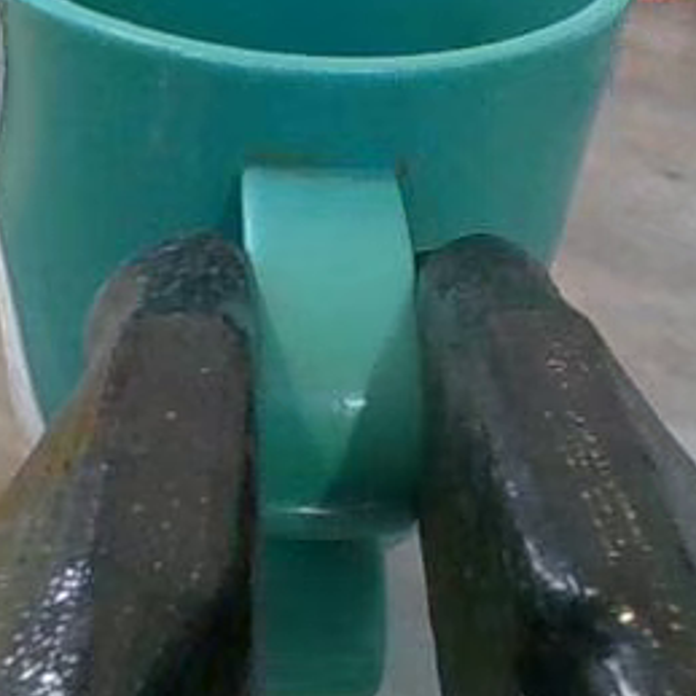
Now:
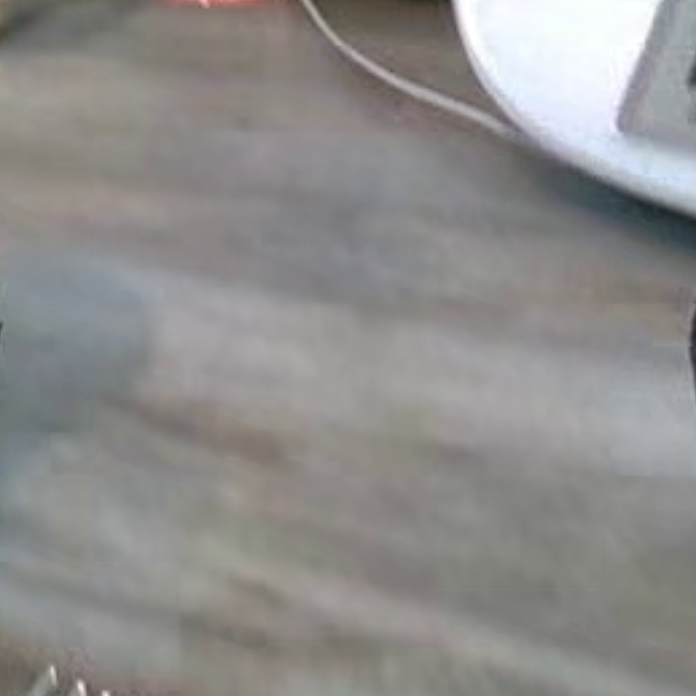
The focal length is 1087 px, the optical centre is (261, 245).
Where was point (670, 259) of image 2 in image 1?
out of view
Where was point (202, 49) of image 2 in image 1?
hidden
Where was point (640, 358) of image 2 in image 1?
out of view
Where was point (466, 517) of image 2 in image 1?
out of view
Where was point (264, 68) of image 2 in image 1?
[687, 94]
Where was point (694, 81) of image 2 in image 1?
out of view
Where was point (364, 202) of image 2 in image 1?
out of view
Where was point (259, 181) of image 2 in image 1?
out of view
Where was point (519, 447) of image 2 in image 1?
out of view
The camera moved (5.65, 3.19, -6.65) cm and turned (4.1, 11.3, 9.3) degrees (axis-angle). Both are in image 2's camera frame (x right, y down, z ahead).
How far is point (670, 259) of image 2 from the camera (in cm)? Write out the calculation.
In image 1: out of view, so can't triangulate
Depth by eye ≈ 31.5 cm
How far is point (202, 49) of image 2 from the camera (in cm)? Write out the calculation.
In image 1: hidden, so can't triangulate
Depth by eye ≈ 44.4 cm
